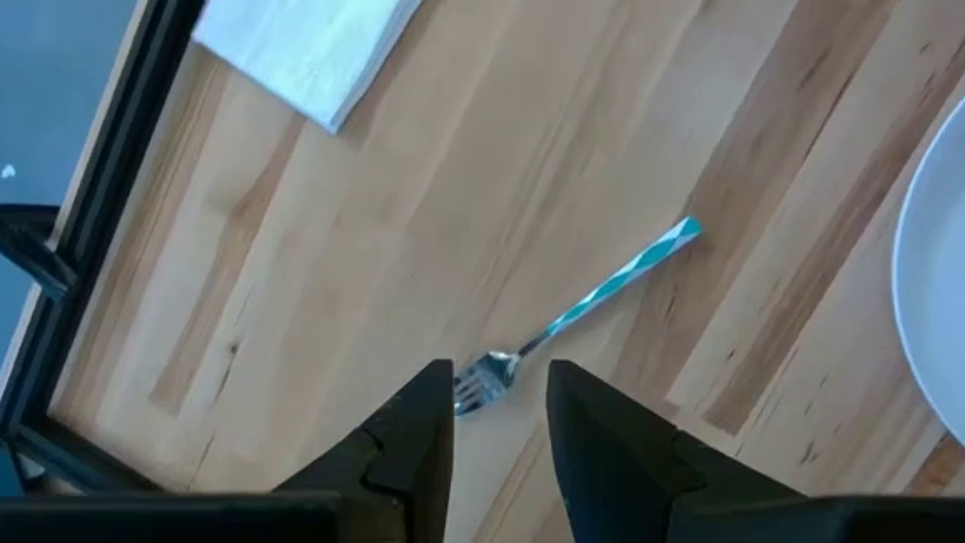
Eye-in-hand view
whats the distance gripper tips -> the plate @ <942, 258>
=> Approximately 29.9 cm
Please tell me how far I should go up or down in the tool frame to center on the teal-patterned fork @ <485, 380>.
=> Down 10.2 cm
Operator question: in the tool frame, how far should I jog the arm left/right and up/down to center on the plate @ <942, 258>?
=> Right 24.1 cm; down 2.3 cm
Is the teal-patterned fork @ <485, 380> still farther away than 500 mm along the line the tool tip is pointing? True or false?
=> False
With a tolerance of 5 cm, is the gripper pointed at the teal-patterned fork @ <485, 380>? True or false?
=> False
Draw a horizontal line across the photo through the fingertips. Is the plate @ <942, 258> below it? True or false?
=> False
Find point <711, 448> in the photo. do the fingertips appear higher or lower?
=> Higher
